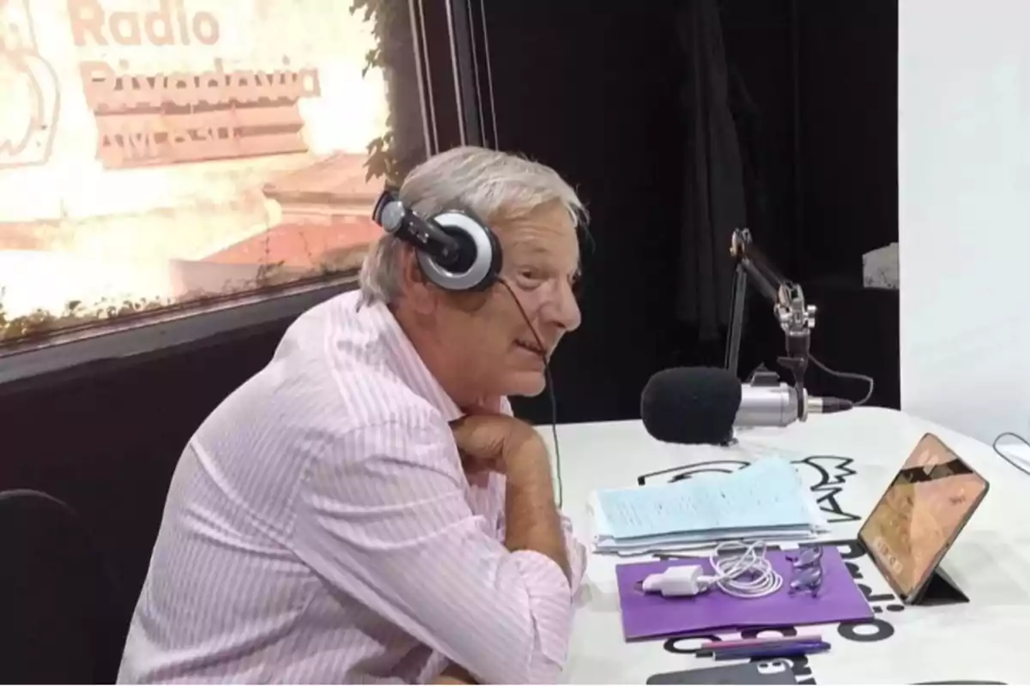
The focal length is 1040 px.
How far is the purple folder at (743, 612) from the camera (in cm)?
121.4
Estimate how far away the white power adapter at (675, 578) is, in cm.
126.7
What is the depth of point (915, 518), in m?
1.30
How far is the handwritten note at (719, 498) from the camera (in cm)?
153.7
